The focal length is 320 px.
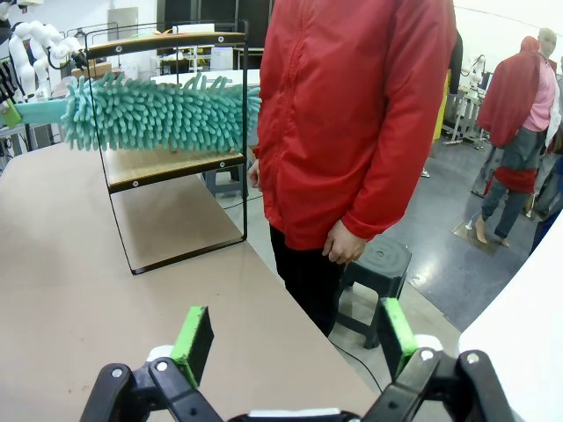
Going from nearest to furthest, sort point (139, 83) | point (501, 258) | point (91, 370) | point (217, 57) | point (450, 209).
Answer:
point (91, 370) < point (139, 83) < point (501, 258) < point (450, 209) < point (217, 57)

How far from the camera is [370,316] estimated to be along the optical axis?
4.709 feet

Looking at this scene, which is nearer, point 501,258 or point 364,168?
point 364,168

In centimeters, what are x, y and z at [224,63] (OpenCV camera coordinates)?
(-94.2, -257.7, 474.8)

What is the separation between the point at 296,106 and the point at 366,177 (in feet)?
0.592

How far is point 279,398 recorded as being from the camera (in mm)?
325

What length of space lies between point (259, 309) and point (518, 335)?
1.400 feet

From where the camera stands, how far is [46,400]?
26.6 cm

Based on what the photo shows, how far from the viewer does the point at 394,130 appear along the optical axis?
48.0cm

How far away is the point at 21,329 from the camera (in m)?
0.340

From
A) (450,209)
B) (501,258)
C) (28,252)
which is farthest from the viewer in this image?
(450,209)

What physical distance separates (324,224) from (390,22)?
405mm

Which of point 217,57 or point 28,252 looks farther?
point 217,57

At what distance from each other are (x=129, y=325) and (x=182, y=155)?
264 mm

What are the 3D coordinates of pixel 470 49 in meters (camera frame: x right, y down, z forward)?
(3.241, -2.925, 4.206)

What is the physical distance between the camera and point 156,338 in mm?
378

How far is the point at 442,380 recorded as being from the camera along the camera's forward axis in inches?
3.37

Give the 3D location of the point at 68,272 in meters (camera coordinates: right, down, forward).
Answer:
(-0.365, 0.091, 0.451)

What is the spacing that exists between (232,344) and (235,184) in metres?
2.035

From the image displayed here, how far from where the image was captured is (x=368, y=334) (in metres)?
1.287

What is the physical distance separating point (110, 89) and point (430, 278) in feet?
6.364

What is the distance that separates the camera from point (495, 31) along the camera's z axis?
391.4cm

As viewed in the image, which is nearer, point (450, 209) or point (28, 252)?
point (28, 252)
